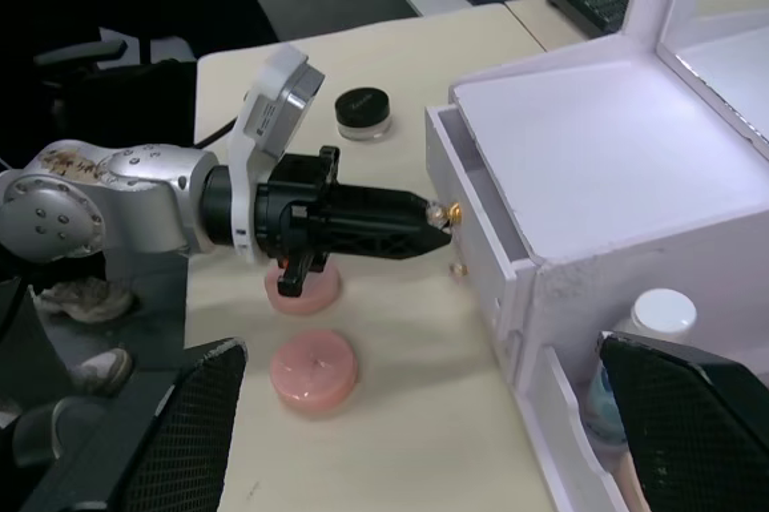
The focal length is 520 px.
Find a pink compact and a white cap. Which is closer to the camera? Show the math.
Pink compact: at (313, 369), depth ≈ 32.6 cm
White cap: at (661, 313), depth ≈ 19.9 cm
Comparison: 19.9 < 32.6
Closer to the camera: white cap
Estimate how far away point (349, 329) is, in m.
0.354
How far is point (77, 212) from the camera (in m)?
0.279
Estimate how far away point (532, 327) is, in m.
0.249
